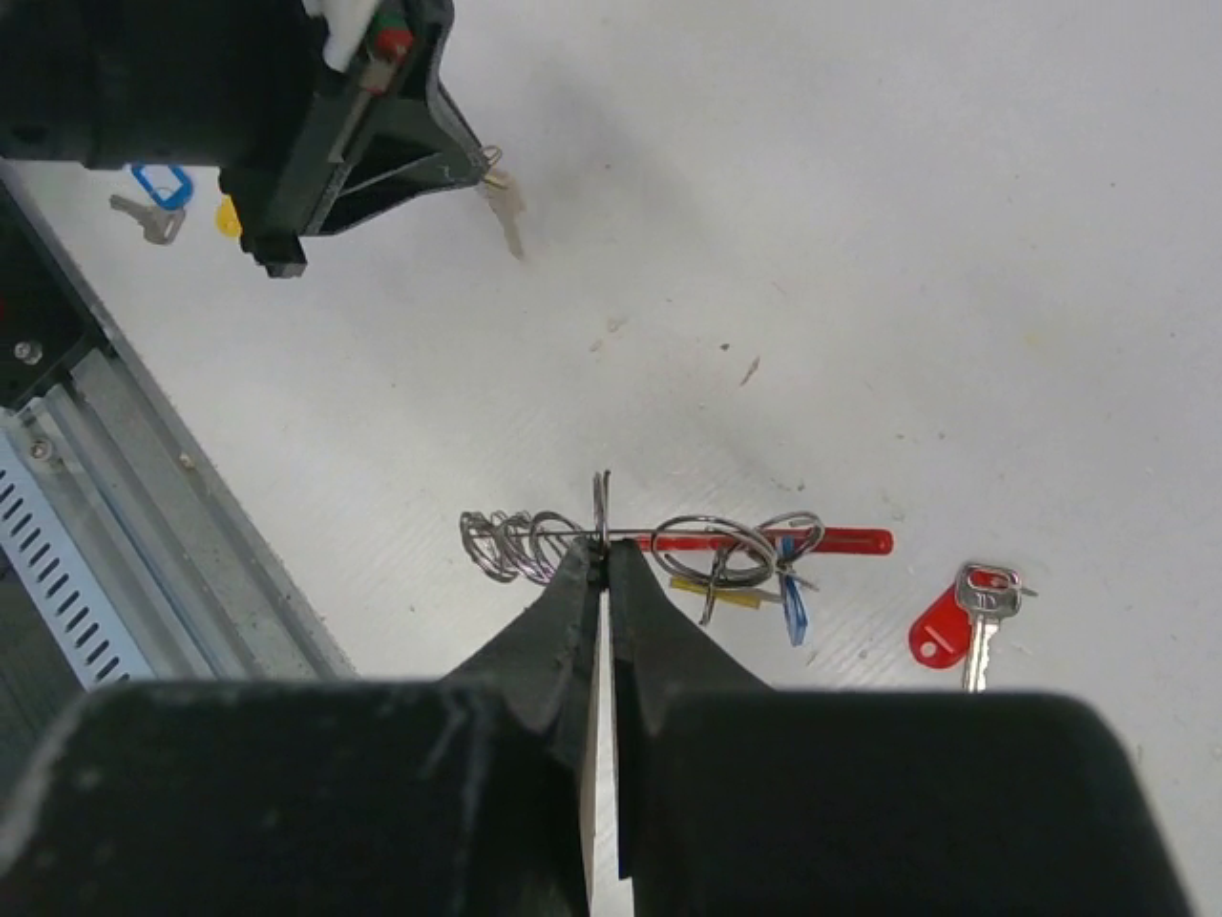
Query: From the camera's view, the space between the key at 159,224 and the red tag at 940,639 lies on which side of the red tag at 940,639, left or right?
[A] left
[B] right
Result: A
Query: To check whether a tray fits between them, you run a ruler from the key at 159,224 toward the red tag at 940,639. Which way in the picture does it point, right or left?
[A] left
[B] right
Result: B
